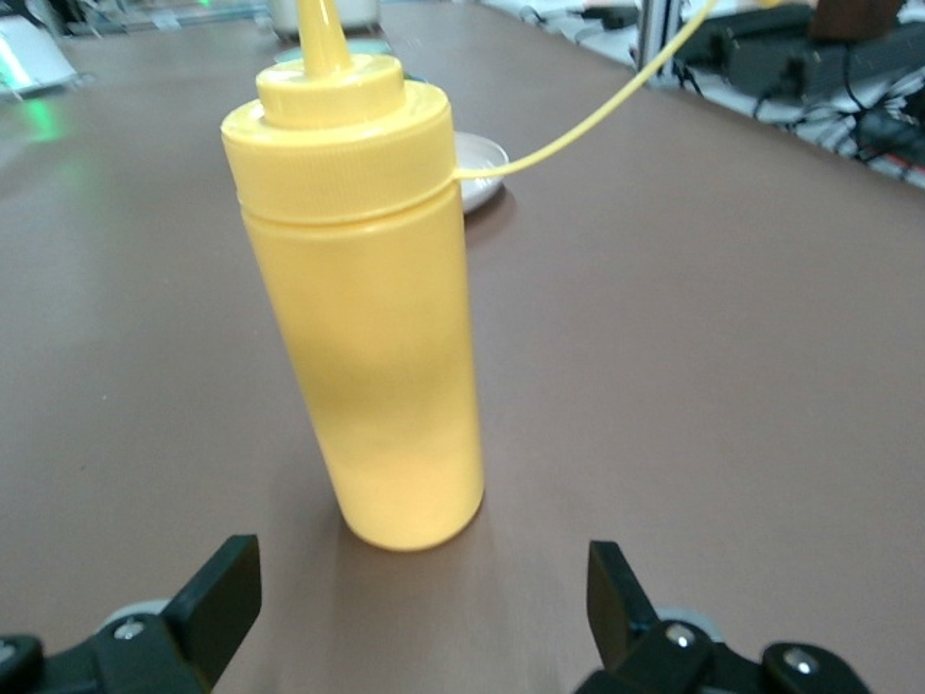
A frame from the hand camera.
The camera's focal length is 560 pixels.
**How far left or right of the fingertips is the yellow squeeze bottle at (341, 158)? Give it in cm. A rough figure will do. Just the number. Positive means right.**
-2

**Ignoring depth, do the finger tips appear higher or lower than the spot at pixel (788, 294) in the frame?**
lower

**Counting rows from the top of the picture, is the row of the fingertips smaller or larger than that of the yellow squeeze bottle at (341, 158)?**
larger

